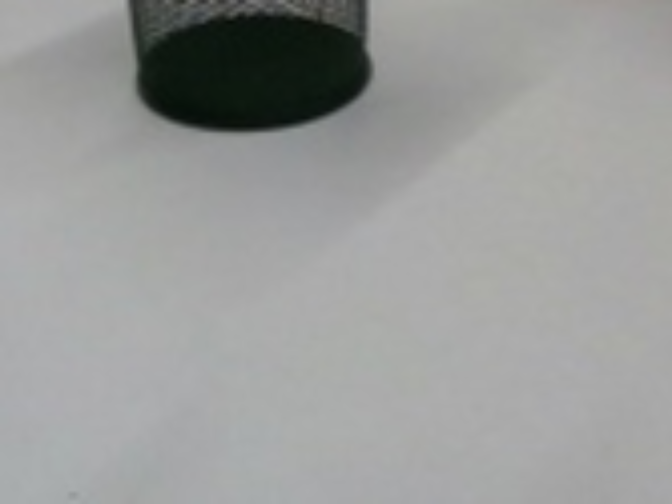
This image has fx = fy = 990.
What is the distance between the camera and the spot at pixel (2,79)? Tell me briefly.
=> Somewhere near 36.0cm.
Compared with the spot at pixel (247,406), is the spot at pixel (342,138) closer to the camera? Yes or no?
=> No
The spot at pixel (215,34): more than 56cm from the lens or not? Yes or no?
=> No
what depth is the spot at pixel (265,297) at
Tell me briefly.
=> That's 25.5cm.
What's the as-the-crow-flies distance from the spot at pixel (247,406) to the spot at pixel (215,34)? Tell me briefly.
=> The distance is about 13.1cm.
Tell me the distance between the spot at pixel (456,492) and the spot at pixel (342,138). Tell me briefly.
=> Approximately 14.5cm.
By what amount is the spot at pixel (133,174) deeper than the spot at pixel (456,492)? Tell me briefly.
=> The spot at pixel (133,174) is 9.9cm farther back.
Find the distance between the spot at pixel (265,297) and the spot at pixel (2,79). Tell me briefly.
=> roughly 16.8cm
